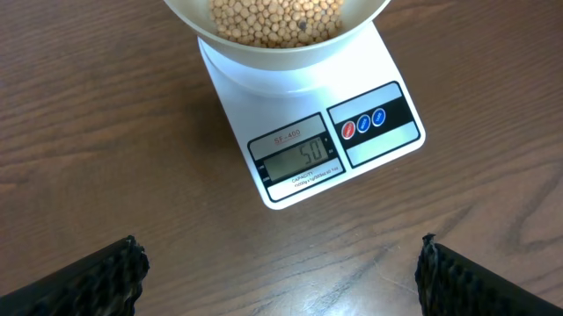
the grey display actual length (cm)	5.2
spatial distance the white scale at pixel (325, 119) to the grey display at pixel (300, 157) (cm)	3.9
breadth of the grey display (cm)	1.9
